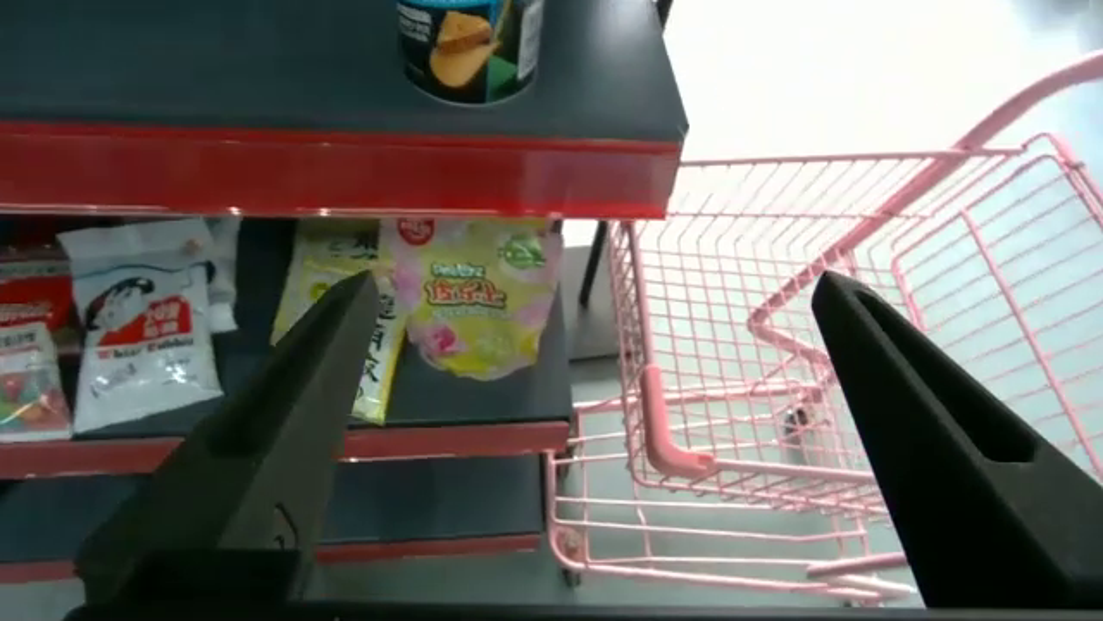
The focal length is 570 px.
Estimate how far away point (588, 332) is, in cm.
122.3
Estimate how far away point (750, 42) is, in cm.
200.5
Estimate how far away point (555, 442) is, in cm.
64.9
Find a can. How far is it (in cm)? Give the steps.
Location: (469, 40)
Endpoints: (402, 52), (538, 52)
Span in pixels = 538 - 402 = 136 px
True span ≈ 6.1 cm
Distance = focal length × true span / span in pixels = 570 × 6.1 / 136 = 25.6 cm
